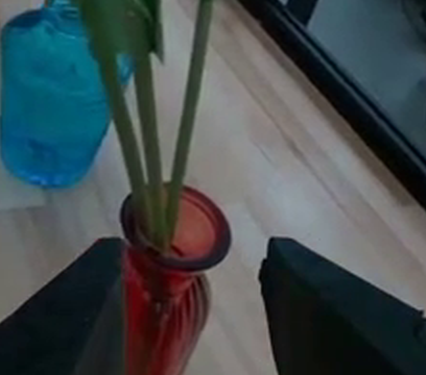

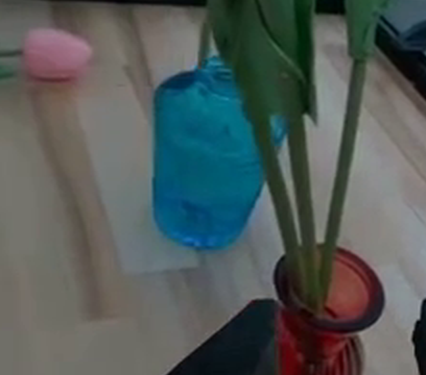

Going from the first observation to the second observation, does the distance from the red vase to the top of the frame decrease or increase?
Increase

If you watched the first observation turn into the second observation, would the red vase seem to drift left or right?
Right

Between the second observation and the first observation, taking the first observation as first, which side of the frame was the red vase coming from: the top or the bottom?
The top

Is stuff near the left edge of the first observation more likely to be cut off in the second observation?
No

